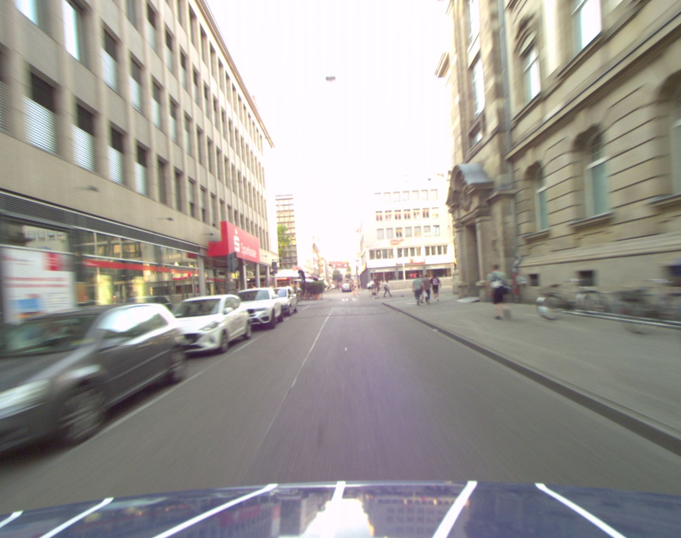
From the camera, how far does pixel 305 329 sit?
14669mm

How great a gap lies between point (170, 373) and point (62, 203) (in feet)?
24.6

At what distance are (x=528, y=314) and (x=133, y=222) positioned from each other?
1460 cm

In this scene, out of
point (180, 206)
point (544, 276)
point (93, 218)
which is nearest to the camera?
point (93, 218)

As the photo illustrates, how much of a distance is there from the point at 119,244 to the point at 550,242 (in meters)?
16.1

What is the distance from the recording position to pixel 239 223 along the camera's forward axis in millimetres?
30009

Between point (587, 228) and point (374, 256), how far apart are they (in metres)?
58.0

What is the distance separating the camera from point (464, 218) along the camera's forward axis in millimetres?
20706

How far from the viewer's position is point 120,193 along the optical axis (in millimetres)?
13820

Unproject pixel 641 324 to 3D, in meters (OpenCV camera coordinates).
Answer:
(5.98, 1.13, 7.63)

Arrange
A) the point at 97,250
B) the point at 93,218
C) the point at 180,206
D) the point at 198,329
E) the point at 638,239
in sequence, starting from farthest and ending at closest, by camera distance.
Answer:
the point at 180,206
the point at 97,250
the point at 93,218
the point at 638,239
the point at 198,329

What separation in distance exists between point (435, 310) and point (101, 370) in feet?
50.2

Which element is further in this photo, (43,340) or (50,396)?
(43,340)

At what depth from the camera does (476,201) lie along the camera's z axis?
61.6 ft

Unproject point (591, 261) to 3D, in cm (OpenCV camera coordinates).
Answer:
(747, -22, 1154)

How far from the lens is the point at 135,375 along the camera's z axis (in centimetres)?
530

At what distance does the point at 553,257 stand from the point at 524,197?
3.32 m

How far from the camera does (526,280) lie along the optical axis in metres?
15.6

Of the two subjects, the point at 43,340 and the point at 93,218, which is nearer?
the point at 43,340

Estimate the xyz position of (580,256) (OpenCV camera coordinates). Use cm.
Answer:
(759, -39, 1225)

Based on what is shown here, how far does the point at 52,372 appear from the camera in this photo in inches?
166

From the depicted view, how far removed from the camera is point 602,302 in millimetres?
10779

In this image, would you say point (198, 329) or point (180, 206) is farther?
point (180, 206)
